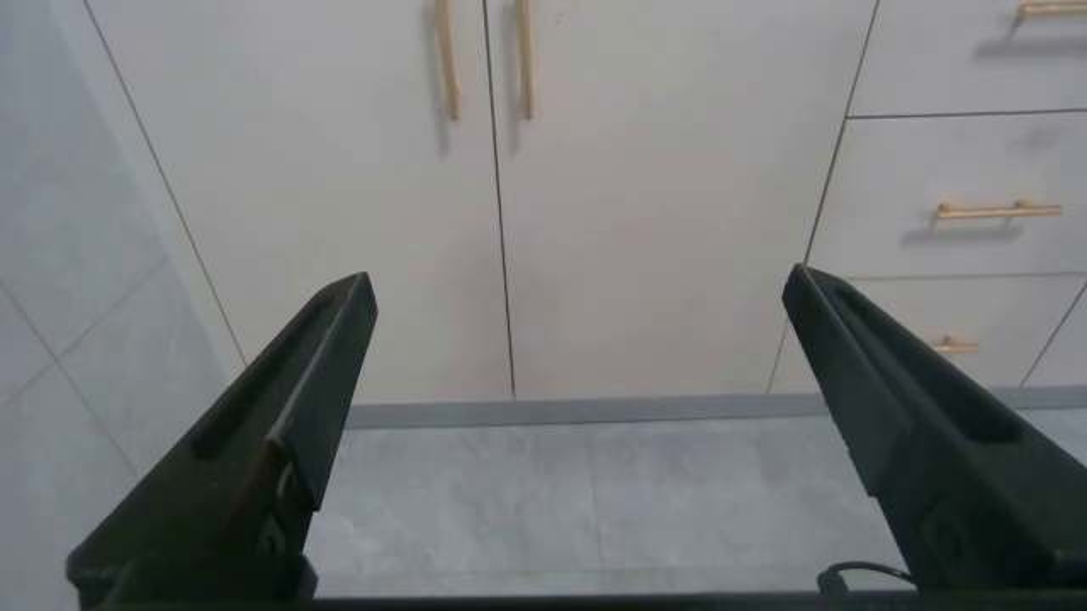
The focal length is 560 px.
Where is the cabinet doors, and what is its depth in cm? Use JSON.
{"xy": [661, 170], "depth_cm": 67.6}
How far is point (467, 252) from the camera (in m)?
0.743
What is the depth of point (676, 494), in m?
0.914
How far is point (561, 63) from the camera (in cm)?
60.1
